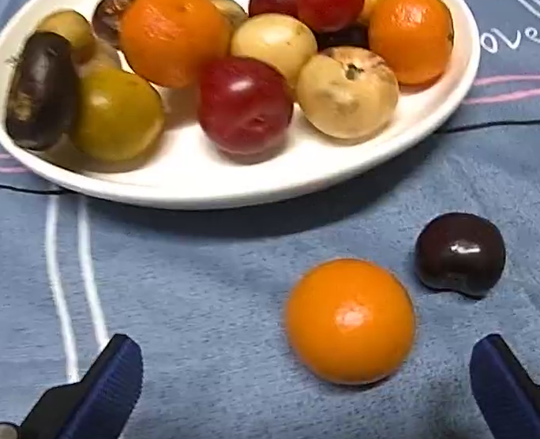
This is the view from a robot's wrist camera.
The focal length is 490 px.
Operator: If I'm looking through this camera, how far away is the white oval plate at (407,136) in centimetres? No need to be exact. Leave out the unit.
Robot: 16
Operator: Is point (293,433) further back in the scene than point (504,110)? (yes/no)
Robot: No.
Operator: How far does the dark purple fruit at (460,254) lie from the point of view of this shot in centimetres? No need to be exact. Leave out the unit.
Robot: 15
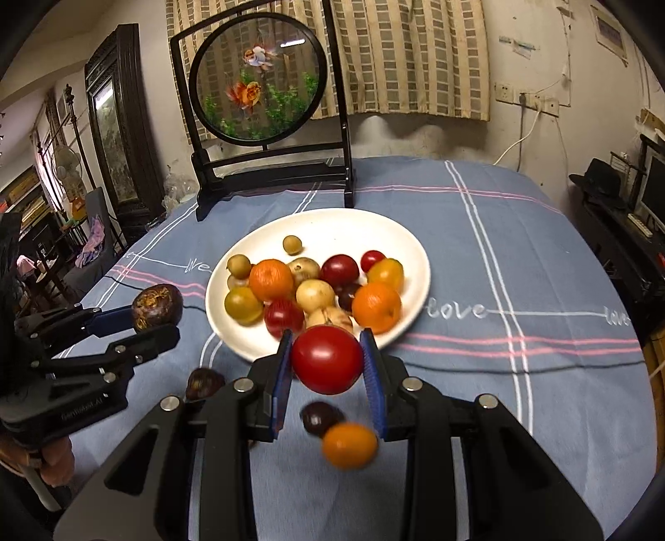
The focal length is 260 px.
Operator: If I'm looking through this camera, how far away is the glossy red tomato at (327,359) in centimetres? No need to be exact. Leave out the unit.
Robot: 10
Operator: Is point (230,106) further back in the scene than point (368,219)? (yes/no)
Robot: Yes.
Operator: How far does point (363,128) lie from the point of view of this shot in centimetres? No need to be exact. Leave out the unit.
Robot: 98
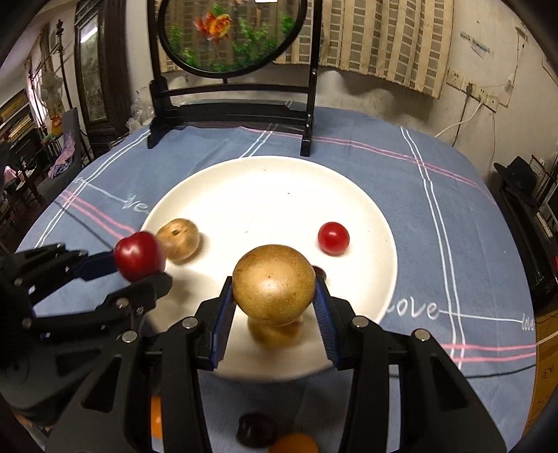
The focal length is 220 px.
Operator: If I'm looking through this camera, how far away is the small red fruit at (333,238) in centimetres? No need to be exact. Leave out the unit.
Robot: 20
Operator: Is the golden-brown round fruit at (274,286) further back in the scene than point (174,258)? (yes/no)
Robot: No.
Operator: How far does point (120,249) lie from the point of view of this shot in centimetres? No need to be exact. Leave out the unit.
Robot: 12
